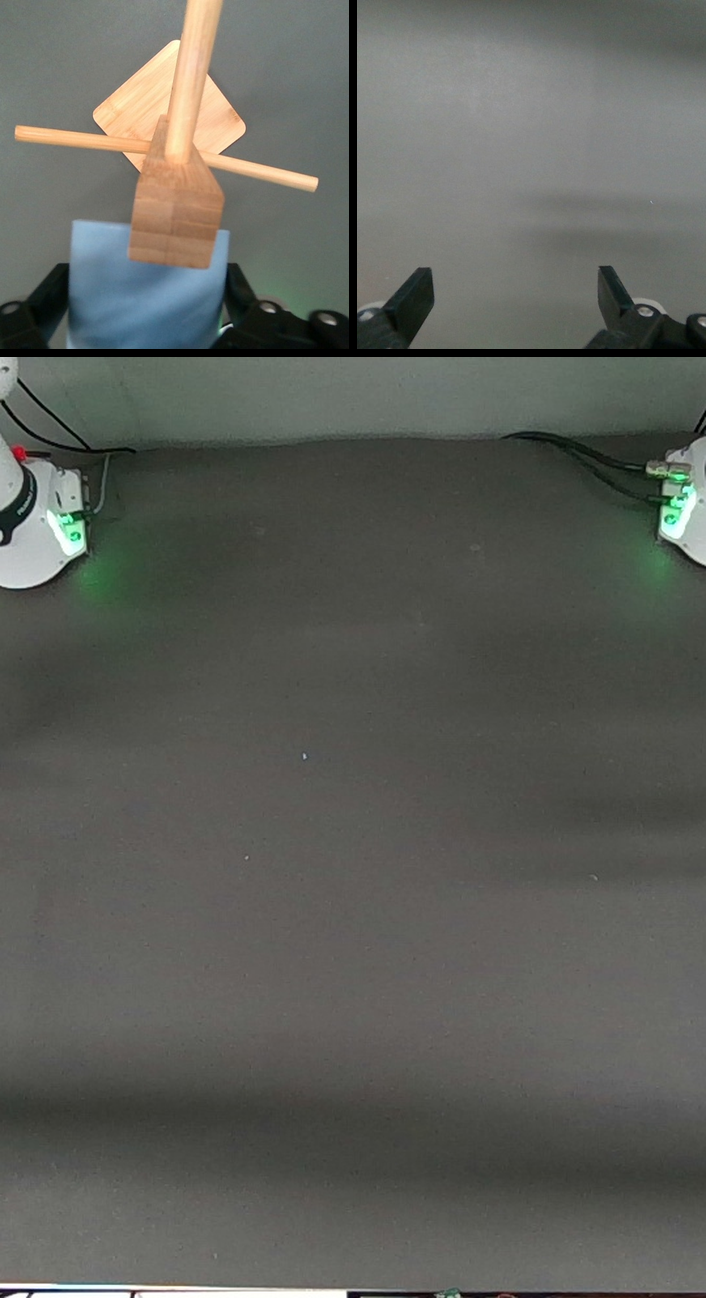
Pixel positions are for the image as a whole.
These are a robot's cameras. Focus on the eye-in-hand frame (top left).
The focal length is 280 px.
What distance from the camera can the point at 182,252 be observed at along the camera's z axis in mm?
82

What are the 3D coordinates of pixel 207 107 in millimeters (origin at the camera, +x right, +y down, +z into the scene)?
(45, -94, 400)

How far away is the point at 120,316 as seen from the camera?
0.118 m

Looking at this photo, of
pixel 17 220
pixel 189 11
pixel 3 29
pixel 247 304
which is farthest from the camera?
pixel 17 220

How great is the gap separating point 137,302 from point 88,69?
1.151 feet

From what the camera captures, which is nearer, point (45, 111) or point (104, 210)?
point (45, 111)

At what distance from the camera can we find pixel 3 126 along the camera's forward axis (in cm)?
39.9

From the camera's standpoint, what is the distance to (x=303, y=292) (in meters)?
0.500

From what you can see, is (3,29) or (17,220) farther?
(17,220)

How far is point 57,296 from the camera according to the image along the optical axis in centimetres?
13.0

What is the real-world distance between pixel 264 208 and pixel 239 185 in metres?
0.058

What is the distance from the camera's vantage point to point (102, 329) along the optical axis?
11.9 cm

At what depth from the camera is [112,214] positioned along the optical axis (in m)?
0.444

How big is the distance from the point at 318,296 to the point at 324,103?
0.332m

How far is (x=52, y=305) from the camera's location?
12.4cm

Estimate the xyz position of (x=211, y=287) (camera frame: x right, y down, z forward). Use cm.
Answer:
(1.6, 5.0, 12.5)

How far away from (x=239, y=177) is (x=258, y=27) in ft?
0.693
